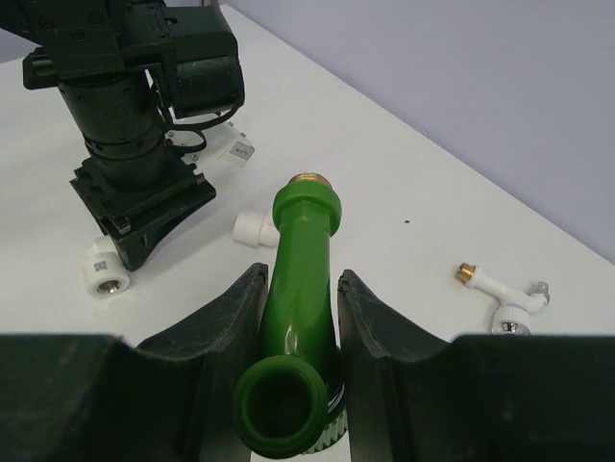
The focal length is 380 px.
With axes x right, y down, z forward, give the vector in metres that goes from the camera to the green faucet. [-0.004, 0.041, 0.086]
